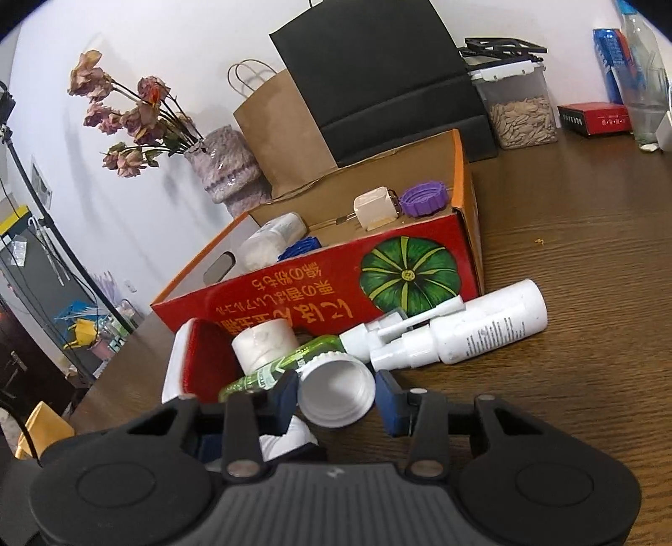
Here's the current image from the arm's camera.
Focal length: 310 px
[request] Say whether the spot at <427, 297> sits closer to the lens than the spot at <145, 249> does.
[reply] Yes
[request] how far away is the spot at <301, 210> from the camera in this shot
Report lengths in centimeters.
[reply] About 43.1 cm
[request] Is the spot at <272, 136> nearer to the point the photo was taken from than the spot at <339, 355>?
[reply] No
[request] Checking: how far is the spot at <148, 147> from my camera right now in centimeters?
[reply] About 57.8 cm
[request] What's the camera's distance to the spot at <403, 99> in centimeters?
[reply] About 36.8 cm
